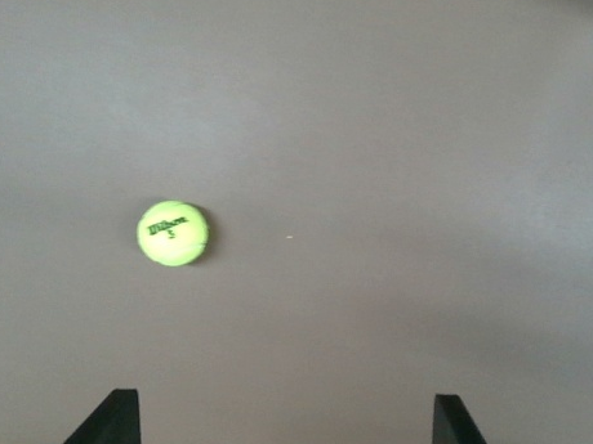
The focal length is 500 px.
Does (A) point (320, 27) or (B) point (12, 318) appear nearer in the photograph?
(A) point (320, 27)

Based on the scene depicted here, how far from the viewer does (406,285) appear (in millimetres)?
563

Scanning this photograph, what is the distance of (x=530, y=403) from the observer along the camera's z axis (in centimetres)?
56.9

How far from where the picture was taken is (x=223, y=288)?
1.878 feet

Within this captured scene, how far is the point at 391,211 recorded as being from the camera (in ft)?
1.825

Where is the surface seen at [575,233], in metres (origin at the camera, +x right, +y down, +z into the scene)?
(0.316, 0.013, 0.549)

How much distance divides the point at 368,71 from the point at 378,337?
29.9 cm

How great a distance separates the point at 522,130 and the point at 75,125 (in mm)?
495

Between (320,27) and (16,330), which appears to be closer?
(320,27)

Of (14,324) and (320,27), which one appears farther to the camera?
(14,324)

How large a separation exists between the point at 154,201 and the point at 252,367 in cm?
22.1

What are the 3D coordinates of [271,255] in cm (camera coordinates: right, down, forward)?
(-2.8, 3.8, 56.7)

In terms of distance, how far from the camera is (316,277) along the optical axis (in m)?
0.566

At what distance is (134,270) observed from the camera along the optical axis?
575 millimetres

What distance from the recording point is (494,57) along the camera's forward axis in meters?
0.537

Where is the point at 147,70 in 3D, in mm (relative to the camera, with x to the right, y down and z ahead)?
(-162, -166, 555)

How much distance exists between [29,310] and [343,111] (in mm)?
426

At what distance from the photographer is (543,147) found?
542 mm

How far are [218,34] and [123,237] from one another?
249 millimetres

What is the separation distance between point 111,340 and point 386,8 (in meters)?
0.484

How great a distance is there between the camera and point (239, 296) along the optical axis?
57.2 cm
